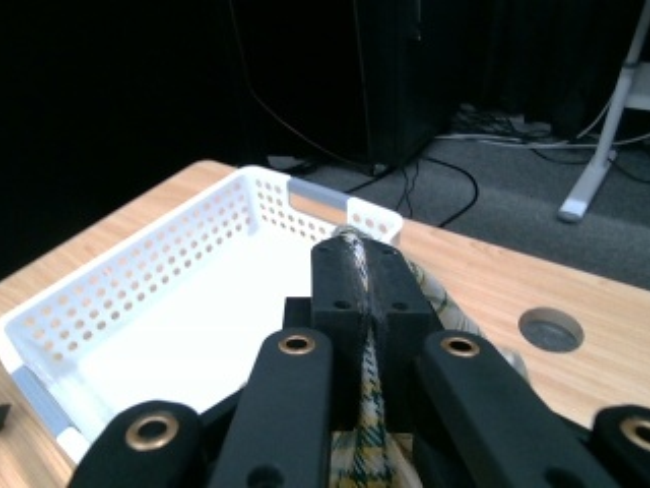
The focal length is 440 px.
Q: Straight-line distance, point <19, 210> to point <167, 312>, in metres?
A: Around 1.066 metres.
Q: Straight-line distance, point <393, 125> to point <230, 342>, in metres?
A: Around 1.271 metres.
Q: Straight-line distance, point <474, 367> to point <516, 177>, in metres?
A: Around 1.739 metres.
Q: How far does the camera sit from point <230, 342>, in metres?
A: Around 0.408 metres.
